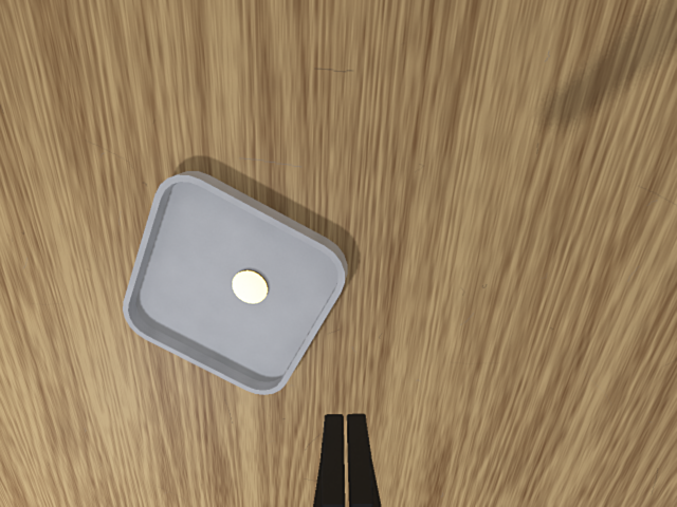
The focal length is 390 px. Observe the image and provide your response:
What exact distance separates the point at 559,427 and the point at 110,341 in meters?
0.341

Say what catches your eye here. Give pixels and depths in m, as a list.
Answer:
- coin [250, 286]: 0.262 m
- tray [203, 269]: 0.265 m

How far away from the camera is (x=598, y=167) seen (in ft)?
0.673

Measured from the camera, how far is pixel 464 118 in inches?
8.11

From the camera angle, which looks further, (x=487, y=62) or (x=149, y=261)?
(x=149, y=261)

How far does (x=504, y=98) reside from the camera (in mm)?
199

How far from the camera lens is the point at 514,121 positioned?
20.3 cm

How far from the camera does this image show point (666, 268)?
0.722ft

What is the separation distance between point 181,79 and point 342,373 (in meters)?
0.217

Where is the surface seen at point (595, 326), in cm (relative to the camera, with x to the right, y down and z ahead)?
(15.8, 4.5, 24.0)

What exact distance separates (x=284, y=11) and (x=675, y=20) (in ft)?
0.600

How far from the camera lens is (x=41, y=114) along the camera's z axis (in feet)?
0.794

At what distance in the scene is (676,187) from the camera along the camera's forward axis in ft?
0.667

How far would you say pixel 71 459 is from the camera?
0.378 meters

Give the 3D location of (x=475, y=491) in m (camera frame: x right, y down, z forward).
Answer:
(0.109, 0.190, 0.311)

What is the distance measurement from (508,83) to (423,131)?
46mm

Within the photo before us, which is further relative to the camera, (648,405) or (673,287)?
(648,405)

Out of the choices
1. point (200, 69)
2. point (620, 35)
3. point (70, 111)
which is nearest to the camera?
point (620, 35)
